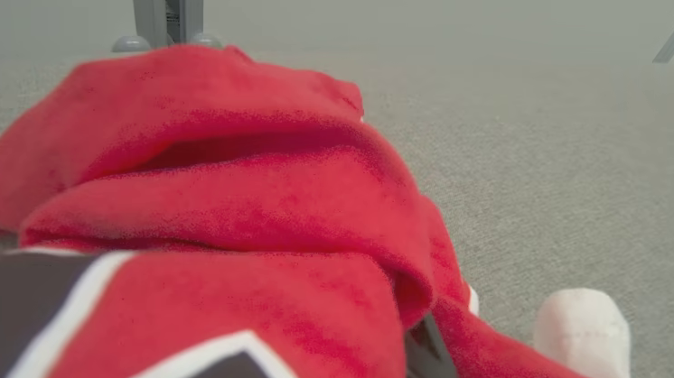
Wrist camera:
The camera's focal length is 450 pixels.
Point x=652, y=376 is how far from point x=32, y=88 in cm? Roughly 26.1cm.
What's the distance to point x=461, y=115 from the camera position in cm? Roughly 23.4cm.
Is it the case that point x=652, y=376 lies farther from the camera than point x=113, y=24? No.
